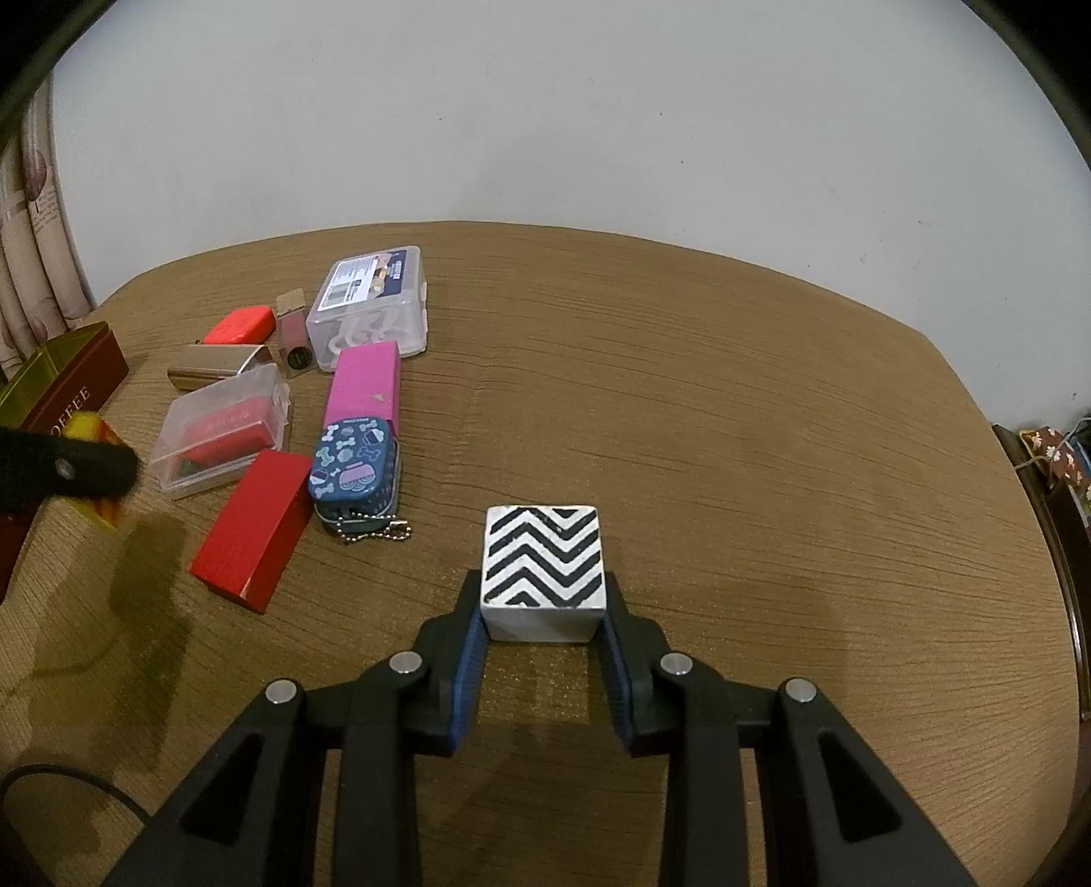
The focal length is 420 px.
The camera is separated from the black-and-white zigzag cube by 103 mm.
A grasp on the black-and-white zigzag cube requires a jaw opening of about 31 mm.
